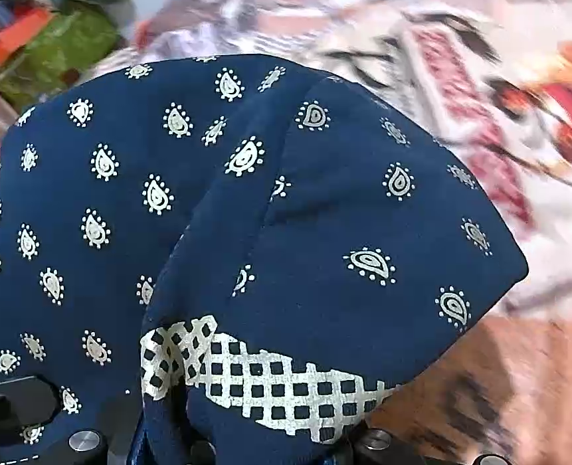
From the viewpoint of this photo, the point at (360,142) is 10.9 centimeters away.
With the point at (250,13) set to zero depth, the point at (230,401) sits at -47.1 centimeters.
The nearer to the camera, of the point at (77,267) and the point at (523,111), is the point at (77,267).
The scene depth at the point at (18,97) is 141.6 centimeters.
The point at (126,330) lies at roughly 11.7 centimeters from the camera.
